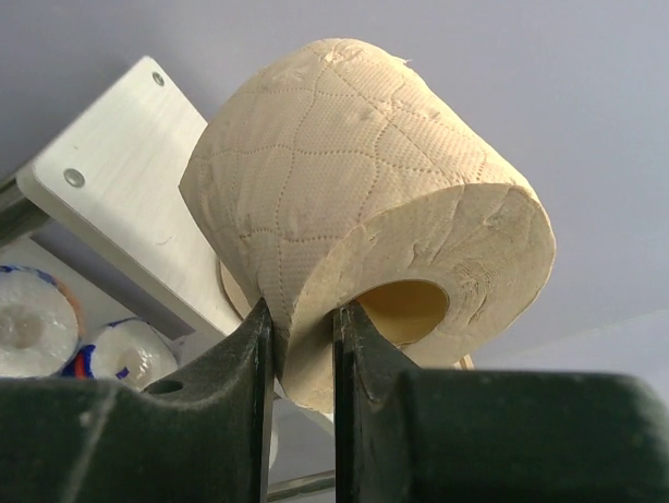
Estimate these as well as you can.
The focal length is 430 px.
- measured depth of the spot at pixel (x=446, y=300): 6.0in
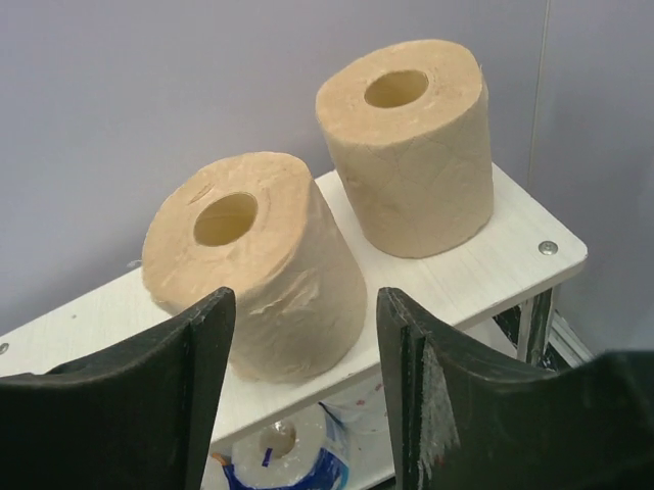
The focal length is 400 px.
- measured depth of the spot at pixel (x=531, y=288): 10.2in
